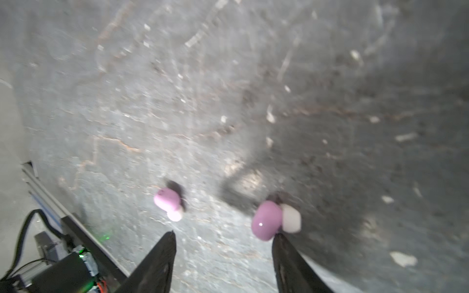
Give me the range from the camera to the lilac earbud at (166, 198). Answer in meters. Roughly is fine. 0.13 meters.
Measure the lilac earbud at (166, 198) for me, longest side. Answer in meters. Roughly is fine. 0.03 meters.
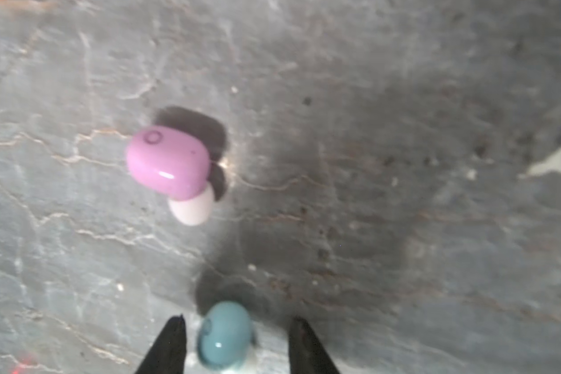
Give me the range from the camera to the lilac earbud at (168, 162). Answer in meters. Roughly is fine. 0.07 meters.
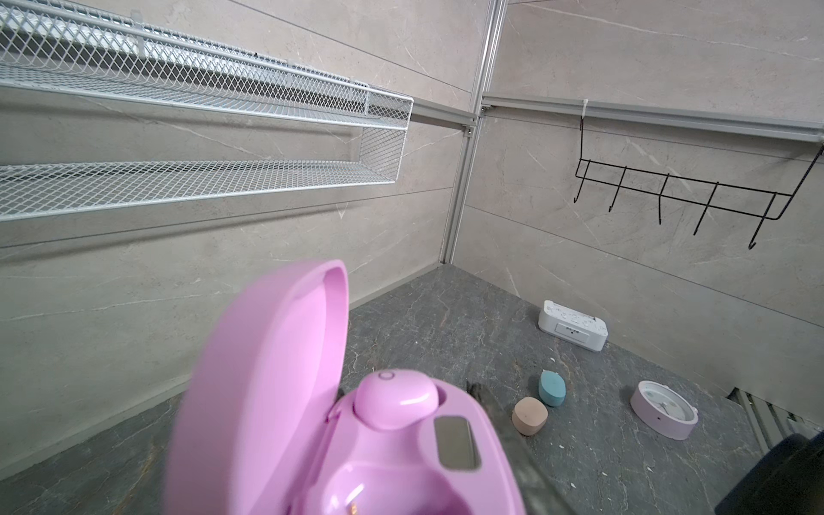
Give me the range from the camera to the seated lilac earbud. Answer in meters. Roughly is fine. 0.07 meters.
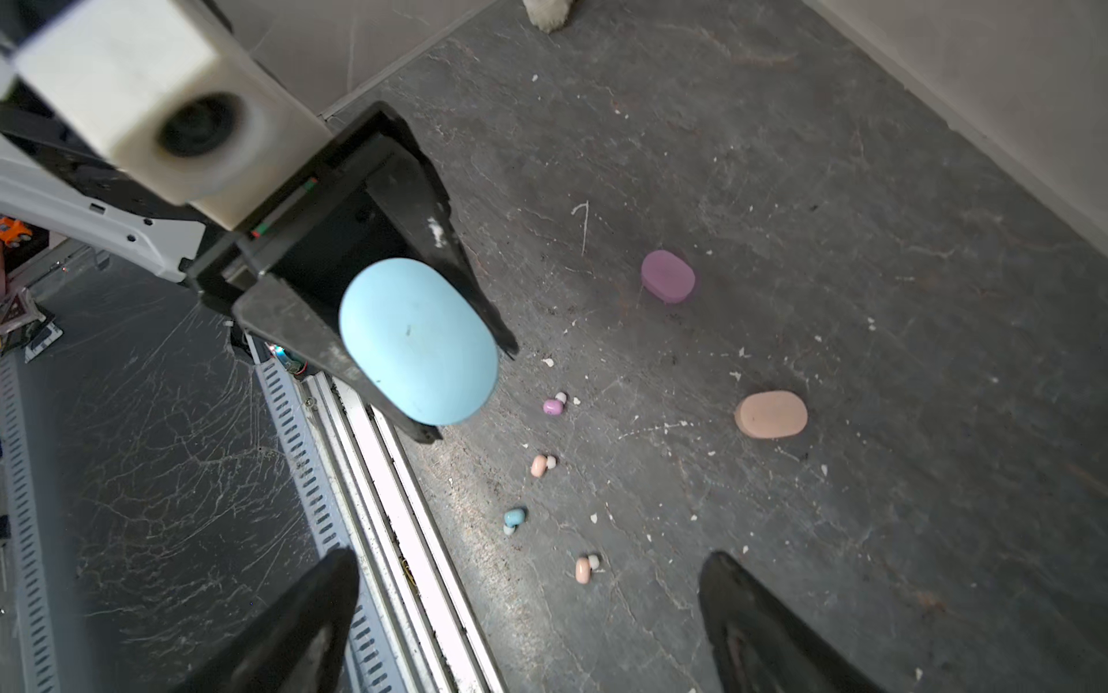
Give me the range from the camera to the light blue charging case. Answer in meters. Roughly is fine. 0.13 meters.
